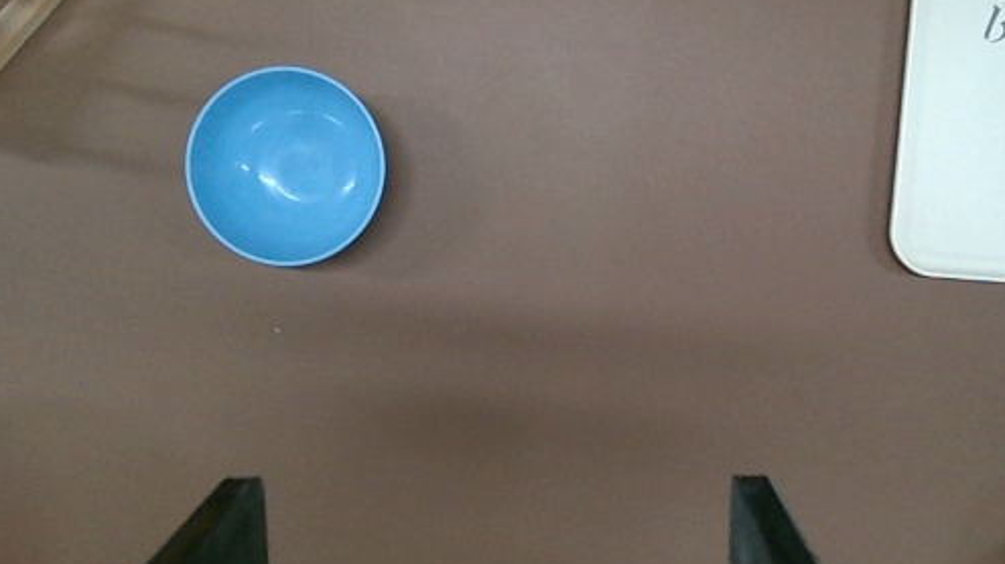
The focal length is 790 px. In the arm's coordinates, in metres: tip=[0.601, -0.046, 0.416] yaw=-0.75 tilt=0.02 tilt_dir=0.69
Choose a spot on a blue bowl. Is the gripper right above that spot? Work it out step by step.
Blue bowl: at (285, 165)
Spot straight below the gripper: (536, 242)
Error right in the picture ~ -0.179 m
Error up in the picture ~ 0.062 m
Picture right, in the arm's axes = (cos(yaw), sin(yaw)) = (cos(-0.75), sin(-0.75)) = (0.732, -0.682)
Picture up, in the arm's axes = (-sin(yaw), cos(yaw)) = (0.682, 0.732)
Move = error right * picture right + error up * picture up = -0.179 * (0.732, -0.682) + 0.062 * (0.682, 0.732) = (-0.089, 0.167) m
Target = tip + move = (0.601, -0.046) + (-0.089, 0.167) = (0.512, 0.121) m
Length of the move = sqrt((-0.089)**2 + 0.167**2) = 0.189 m
Lined up (within 0.02 m)? 0.189 >= 0.02, so no
